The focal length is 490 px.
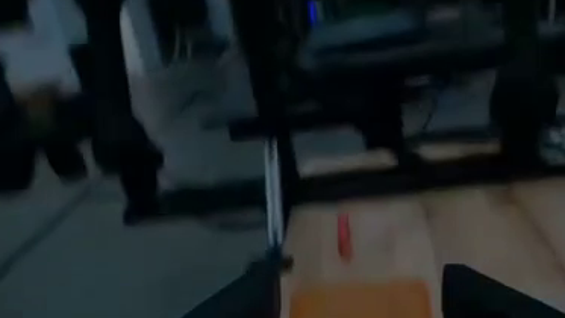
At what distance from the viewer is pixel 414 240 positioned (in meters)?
0.623

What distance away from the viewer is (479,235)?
60.5 cm

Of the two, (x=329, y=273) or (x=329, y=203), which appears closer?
(x=329, y=273)

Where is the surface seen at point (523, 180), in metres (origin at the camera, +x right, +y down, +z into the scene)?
(0.362, 0.033, 0.714)

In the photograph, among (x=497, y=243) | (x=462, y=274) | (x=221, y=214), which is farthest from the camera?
(x=221, y=214)

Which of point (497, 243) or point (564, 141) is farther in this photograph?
point (564, 141)

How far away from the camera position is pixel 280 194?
0.721m

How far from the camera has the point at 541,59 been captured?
0.661 meters

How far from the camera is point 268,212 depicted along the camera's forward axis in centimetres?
70.3

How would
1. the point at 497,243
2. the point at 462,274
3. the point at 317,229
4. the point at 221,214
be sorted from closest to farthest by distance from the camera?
the point at 462,274
the point at 497,243
the point at 317,229
the point at 221,214

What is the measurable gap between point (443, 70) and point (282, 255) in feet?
1.760

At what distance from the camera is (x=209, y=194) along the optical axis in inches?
32.86

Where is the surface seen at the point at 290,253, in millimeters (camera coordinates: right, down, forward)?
(11, 127, 655)

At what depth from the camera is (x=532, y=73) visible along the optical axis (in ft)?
2.172

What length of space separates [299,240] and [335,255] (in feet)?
0.227

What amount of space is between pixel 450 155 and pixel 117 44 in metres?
0.549

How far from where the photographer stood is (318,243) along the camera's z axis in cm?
66.5

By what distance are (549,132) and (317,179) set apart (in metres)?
0.385

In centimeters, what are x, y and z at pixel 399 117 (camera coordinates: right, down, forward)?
(24.7, -8.7, 103.3)

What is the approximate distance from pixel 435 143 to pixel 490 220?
0.263 metres

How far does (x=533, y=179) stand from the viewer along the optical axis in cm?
71.1

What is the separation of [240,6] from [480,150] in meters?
0.438
